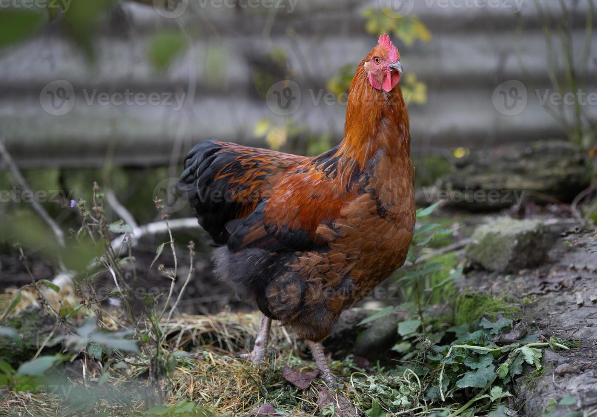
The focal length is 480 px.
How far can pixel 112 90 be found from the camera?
19.4 ft

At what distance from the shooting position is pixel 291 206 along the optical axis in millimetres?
3076

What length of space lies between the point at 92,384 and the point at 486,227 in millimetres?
3105

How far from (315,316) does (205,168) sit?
4.46 ft

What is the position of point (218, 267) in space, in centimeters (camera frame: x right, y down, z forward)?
(-56, 41, 335)

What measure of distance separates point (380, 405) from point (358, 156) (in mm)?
1519

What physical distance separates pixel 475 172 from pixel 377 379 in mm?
3010

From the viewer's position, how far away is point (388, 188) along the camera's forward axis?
9.50ft

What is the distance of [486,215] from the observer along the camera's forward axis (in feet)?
17.1

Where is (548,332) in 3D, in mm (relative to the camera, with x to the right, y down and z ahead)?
(1497, 745, 2873)

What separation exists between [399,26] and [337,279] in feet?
13.1

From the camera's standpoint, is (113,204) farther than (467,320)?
Yes

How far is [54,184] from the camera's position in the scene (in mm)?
6035

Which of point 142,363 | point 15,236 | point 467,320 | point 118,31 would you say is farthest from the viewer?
point 118,31

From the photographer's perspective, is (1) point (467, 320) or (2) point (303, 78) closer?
(1) point (467, 320)

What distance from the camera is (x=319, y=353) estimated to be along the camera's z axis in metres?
3.28

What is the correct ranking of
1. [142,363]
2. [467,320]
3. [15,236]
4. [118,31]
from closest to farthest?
[15,236] → [142,363] → [467,320] → [118,31]

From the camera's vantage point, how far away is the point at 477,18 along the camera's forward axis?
6.23 meters

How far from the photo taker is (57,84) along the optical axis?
586 cm

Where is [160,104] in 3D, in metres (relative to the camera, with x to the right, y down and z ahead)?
(-1.76, -1.33, 6.12)

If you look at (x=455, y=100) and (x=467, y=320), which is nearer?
(x=467, y=320)

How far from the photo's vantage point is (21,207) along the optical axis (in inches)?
218

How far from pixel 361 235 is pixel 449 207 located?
2.91 metres
